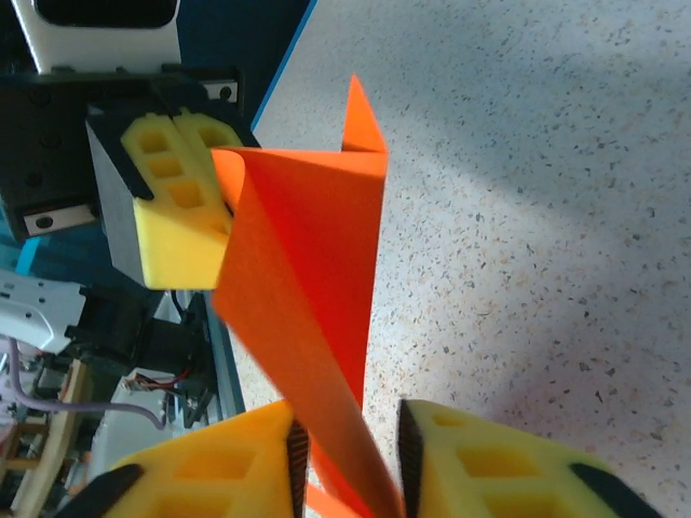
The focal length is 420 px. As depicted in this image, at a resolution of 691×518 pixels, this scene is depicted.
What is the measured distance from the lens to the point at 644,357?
0.149 meters

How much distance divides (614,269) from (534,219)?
0.047m

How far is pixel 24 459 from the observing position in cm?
170.7

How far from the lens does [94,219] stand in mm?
176

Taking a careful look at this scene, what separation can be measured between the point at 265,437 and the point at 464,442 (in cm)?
3.4

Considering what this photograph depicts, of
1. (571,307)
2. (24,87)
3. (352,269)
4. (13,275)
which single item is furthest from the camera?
(13,275)

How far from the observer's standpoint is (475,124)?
0.258 m

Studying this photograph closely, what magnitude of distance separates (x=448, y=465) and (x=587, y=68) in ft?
0.710

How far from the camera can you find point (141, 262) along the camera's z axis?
5.24 inches

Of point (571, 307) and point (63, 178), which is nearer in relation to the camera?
point (63, 178)

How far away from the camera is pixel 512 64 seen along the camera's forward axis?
0.249 m

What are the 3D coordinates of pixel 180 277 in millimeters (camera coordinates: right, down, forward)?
(-53, 5, 134)

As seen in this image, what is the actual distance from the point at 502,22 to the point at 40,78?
0.843 feet

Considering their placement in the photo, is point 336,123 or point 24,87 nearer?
point 24,87

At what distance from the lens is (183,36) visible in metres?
0.647

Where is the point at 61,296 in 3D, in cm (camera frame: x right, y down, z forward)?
(-29.2, 3.3, 42.7)

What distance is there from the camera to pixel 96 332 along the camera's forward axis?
435mm

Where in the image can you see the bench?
[540,216]
